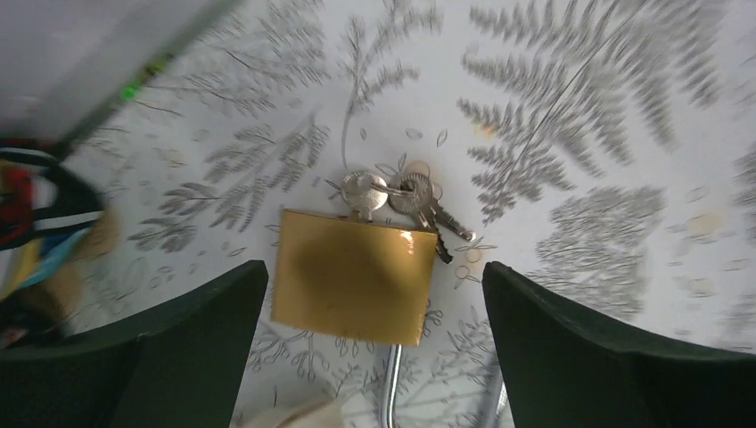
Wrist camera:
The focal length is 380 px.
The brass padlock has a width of 0.071 m.
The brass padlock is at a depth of 0.171 m.
